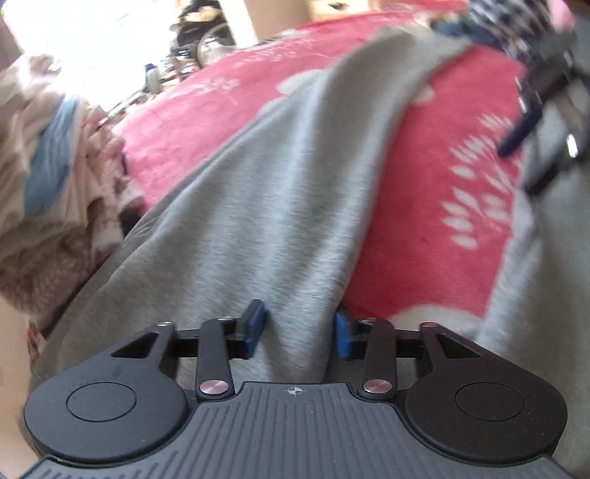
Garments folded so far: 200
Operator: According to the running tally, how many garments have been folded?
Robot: The tally says 200 garments have been folded.
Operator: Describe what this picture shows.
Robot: A black gripper reaches toward a long piece of grey fabric spread over a red cover with a pale leaf pattern, with a pile of folded textiles on the left and part of another black gripper on the right.
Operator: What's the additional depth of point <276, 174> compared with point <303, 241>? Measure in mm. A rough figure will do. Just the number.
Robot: 61
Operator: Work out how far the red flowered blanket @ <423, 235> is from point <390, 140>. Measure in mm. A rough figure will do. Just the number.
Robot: 110
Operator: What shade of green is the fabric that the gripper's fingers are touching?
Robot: It's grey, not green.
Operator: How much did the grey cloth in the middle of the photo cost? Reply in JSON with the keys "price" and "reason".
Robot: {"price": null, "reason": "The photo doesn't show what the cloth cost, so I can't tell."}
